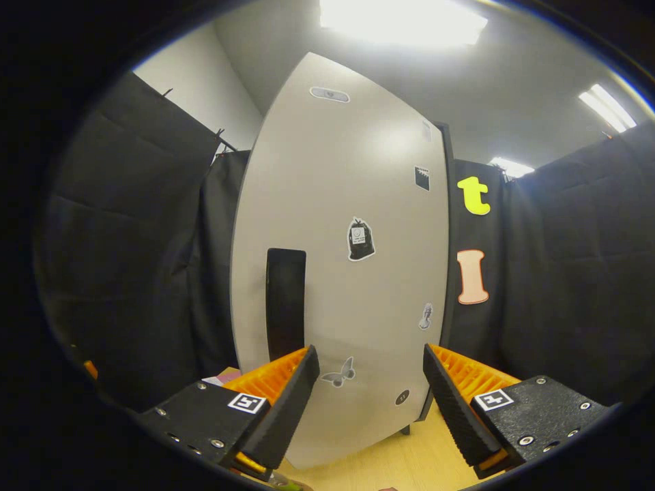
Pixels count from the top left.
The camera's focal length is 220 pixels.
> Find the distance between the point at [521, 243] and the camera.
757 millimeters.
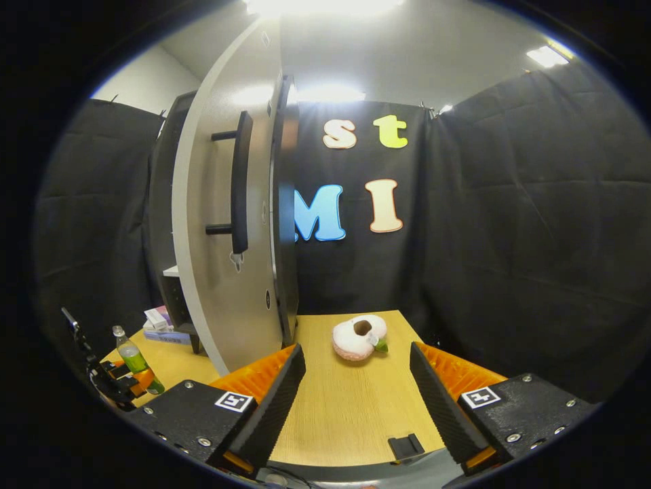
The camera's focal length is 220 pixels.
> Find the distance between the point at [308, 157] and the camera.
1038 millimeters.
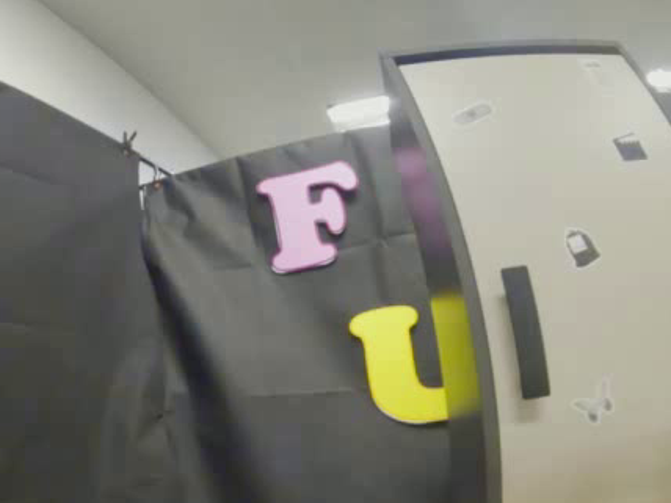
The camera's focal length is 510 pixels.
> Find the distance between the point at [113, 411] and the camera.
1015 millimeters.
